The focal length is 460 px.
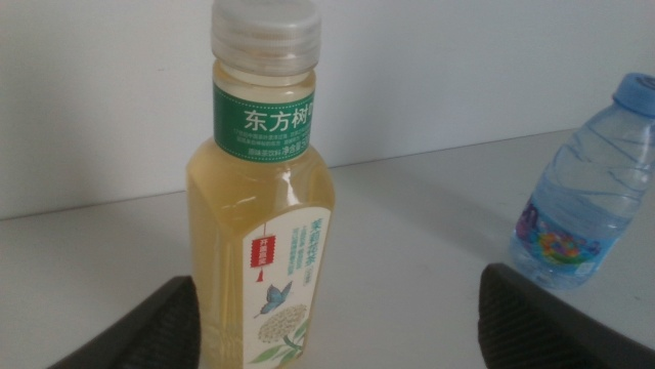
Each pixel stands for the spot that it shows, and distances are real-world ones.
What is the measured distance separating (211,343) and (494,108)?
37.1 cm

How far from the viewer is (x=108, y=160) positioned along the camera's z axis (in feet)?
1.175

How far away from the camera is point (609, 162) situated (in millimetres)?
301

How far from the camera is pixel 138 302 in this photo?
31.4 centimetres

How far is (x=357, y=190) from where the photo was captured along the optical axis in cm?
45.9

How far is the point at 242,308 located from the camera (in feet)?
0.776

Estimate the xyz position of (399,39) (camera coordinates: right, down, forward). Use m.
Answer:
(0.061, -0.122, 0.391)

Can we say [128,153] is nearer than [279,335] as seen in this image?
No

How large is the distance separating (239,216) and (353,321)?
0.538 feet

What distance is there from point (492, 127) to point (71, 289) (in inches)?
16.91

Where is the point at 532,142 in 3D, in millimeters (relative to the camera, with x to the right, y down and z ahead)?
(256, -52, 582)

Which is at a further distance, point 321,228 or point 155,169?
point 155,169

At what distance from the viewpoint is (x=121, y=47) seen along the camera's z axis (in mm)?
311

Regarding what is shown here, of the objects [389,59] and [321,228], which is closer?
[321,228]

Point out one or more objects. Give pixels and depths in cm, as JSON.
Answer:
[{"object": "tea bottle", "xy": [260, 205], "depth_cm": 20.1}]

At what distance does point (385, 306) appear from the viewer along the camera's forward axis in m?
0.346

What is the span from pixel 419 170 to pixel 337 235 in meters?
0.146

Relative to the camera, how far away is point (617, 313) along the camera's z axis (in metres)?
0.370
